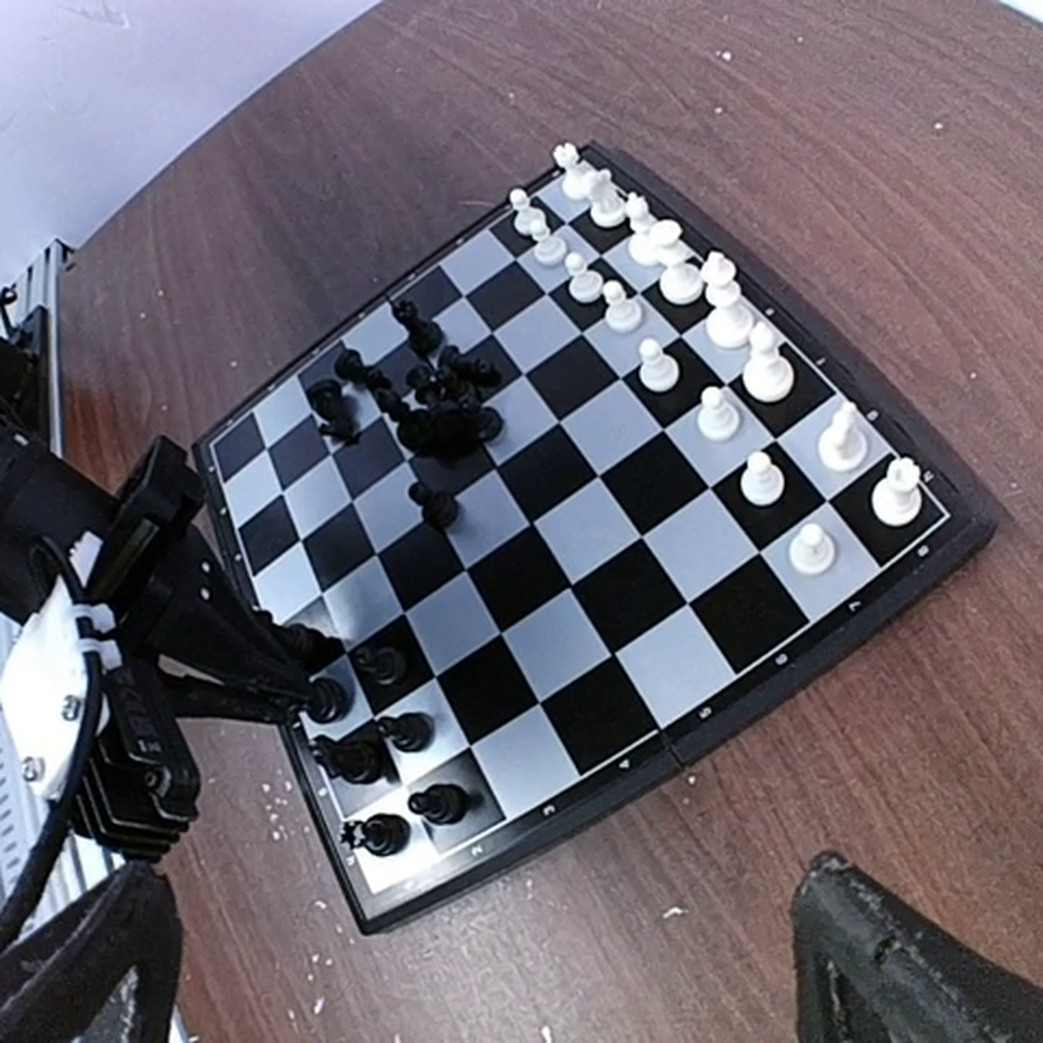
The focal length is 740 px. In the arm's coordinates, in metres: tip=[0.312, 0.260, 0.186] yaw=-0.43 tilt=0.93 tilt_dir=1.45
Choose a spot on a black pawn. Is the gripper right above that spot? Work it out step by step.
Black pawn: at (442, 805)
Going straight down, the gripper lands at: (672, 866)
Offset right in the picture ≈ -0.078 m
Offset up in the picture ≈ 0.027 m
Picture right, in the arm's axes = (cos(yaw), sin(yaw)) = (cos(-0.43), sin(-0.43)) = (0.909, -0.417)
Picture up, in the arm's axes = (-sin(yaw), cos(yaw)) = (0.417, 0.909)
Move = offset right · picture right + offset up · picture up = -0.078 · (0.909, -0.417) + 0.027 · (0.417, 0.909) = (-0.060, 0.057) m
New position = tip + move = (0.312, 0.260) + (-0.060, 0.057) = (0.252, 0.317) m
Distance to move = √((-0.060)² + 0.057²) = 0.083 m
Lined up (within 0.02 m)? 0.083 ≥ 0.02, so no
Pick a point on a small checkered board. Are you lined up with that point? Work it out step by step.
Small checkered board: at (611, 613)
Going straight down, the gripper lands at: (672, 866)
Offset right in the picture ≈ -0.012 m
Offset up in the picture ≈ 0.093 m
Picture right, in the arm's axes = (cos(yaw), sin(yaw)) = (cos(-0.43), sin(-0.43)) = (0.909, -0.417)
Picture up, in the arm's axes = (-sin(yaw), cos(yaw)) = (0.417, 0.909)
Move = offset right · picture right + offset up · picture up = -0.012 · (0.909, -0.417) + 0.093 · (0.417, 0.909) = (0.028, 0.090) m
New position = tip + move = (0.312, 0.260) + (0.028, 0.090) = (0.340, 0.350) m
Distance to move = √(0.028² + 0.090²) = 0.094 m
Lined up (within 0.02 m)? 0.094 ≥ 0.02, so no
